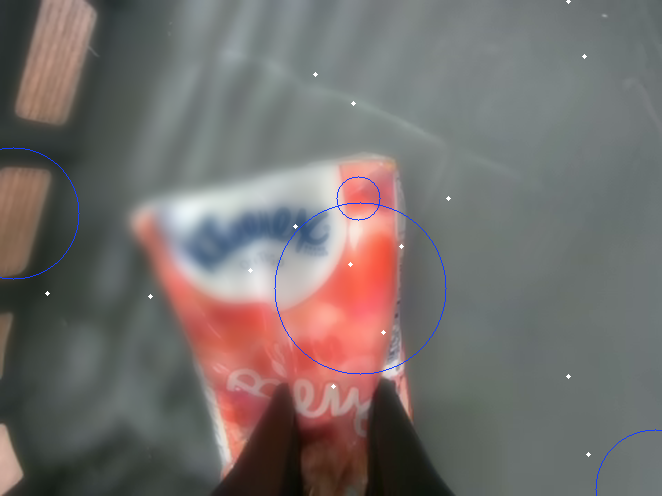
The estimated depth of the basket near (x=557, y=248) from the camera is 0.109 m.
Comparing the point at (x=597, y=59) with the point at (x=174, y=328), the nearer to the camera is the point at (x=597, y=59).
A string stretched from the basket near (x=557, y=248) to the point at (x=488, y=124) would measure 0.035 m.
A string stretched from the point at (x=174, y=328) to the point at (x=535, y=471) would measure 0.106 m.
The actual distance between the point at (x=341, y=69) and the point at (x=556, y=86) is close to 0.051 m.
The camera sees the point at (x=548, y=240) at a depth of 0.109 m.
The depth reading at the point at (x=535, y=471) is 0.119 m.
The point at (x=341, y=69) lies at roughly 0.106 m from the camera.
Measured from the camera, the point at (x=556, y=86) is 0.103 m away.
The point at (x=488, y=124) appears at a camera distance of 0.106 m.
